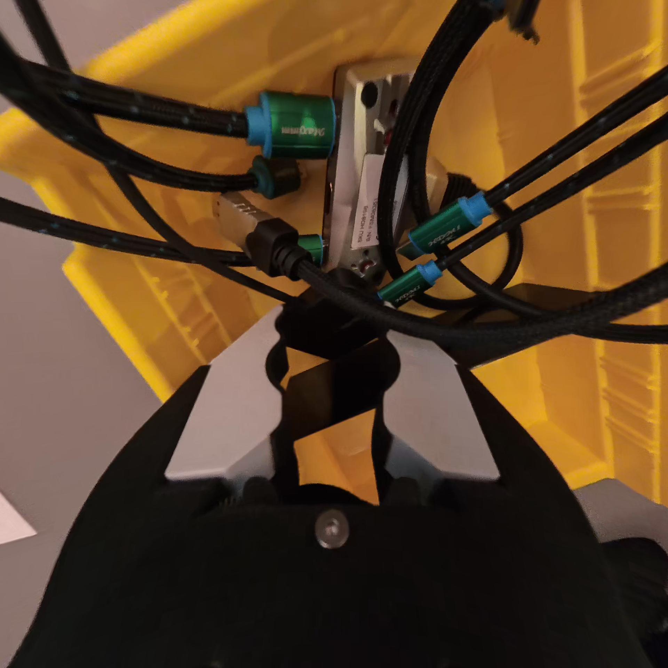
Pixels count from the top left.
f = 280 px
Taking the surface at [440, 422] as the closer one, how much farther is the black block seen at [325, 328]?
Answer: 2.8 in
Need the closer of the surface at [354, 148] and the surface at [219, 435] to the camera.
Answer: the surface at [219, 435]
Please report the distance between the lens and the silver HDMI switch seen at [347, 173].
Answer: 4.6 in
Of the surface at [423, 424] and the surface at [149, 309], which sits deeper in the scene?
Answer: the surface at [149, 309]
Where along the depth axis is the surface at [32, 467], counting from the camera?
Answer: 9.7 in
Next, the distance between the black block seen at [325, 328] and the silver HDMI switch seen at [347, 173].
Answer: 2.8 in
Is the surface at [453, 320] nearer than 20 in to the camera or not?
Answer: yes
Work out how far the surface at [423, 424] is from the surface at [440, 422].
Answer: 0.2 in
